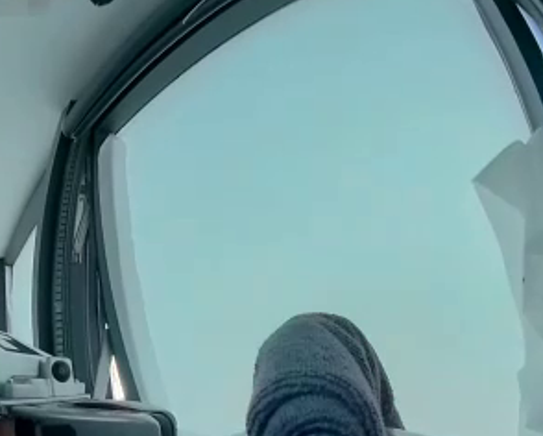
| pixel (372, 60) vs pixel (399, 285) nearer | Pixel (399, 285) |
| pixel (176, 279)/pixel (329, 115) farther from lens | Pixel (176, 279) |
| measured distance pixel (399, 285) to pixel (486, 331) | 10.8 cm |
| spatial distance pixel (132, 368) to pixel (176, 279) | 26.2 cm |
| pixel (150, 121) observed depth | 59.0 cm |
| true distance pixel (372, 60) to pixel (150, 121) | 44.3 cm |
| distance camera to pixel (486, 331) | 21.2 cm |
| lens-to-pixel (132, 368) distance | 55.1 cm |
